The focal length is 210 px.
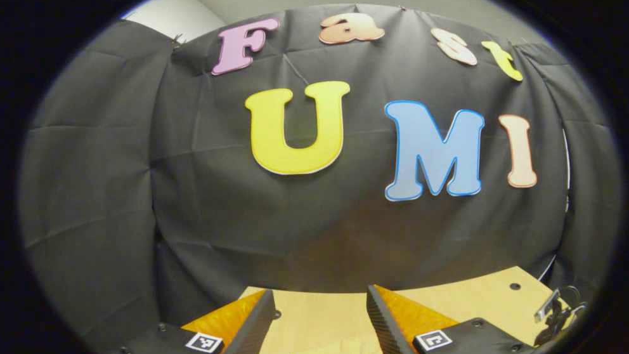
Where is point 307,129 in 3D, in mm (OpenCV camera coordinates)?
(-22, -175, 646)

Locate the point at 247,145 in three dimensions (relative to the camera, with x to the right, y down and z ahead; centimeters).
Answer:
(-23.0, -12.7, 67.0)

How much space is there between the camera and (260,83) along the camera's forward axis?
2.396ft

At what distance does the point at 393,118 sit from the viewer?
0.548m

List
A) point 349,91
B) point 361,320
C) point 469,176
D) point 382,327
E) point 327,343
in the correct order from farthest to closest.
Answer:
point 349,91
point 469,176
point 361,320
point 327,343
point 382,327

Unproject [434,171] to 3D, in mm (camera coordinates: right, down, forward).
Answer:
(352, -27, 524)

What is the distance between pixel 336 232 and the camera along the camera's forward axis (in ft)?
1.871

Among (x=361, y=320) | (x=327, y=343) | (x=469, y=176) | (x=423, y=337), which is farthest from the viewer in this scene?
(x=469, y=176)

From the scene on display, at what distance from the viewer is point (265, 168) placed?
637 mm

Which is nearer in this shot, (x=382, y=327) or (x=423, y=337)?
(x=423, y=337)

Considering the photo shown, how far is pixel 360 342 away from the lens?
1.064 ft

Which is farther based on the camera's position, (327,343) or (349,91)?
(349,91)

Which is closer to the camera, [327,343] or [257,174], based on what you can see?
[327,343]

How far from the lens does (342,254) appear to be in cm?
56.8

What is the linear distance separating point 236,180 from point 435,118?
2.299 feet

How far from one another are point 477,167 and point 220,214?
88.0 cm

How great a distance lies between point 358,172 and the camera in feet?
1.865

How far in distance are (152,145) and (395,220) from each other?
3.652ft

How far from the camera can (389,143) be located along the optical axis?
0.559 metres

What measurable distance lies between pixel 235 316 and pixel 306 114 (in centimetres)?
66.5

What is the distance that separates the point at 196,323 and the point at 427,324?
0.408ft

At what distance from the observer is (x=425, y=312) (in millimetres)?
78

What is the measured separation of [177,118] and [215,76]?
290mm
